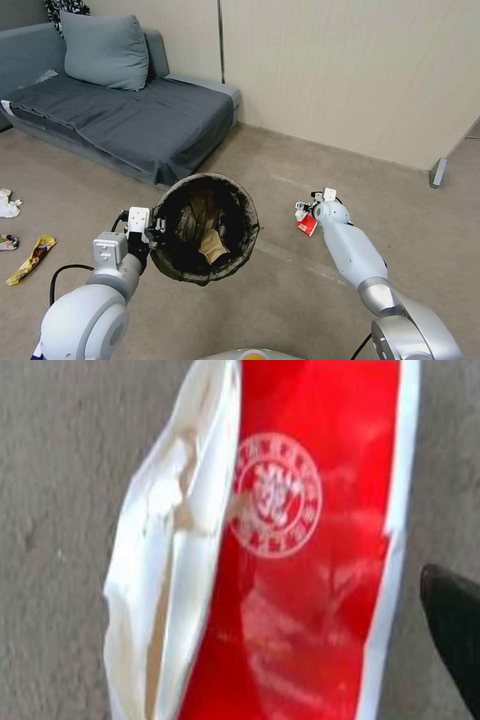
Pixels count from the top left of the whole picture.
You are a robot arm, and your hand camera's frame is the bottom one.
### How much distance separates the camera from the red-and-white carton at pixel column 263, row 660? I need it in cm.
15.7 centimetres.

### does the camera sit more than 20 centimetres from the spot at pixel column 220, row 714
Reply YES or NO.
NO.

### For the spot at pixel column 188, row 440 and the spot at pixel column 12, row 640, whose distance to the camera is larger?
The spot at pixel column 12, row 640.

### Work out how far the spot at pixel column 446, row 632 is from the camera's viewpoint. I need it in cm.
12.0 centimetres.

